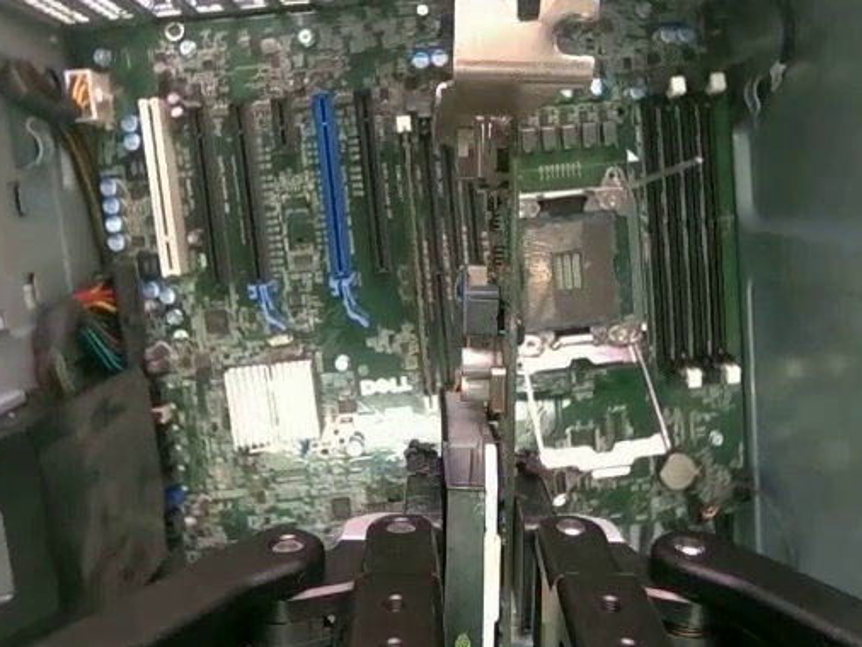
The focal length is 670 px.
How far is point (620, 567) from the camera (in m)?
0.10
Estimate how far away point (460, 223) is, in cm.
34.2
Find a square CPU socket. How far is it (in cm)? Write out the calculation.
Location: (569, 251)
Edges: (570, 217), (573, 328)
Apparent size = √((573 - 570)² + (328 - 217)²) = 111 px
Actual size ≈ 5.7 cm
Distance = focal length × actual size / apparent size = 670 × 5.7 / 111 = 34.4 cm
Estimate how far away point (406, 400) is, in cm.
35.0
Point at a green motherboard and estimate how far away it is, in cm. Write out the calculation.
Location: (266, 310)
Edges: (147, 315), (733, 221)
Apparent size = √((733 - 147)² + (315 - 221)²) = 593 px
Actual size ≈ 30.4 cm
Distance = focal length × actual size / apparent size = 670 × 30.4 / 593 = 34.3 cm
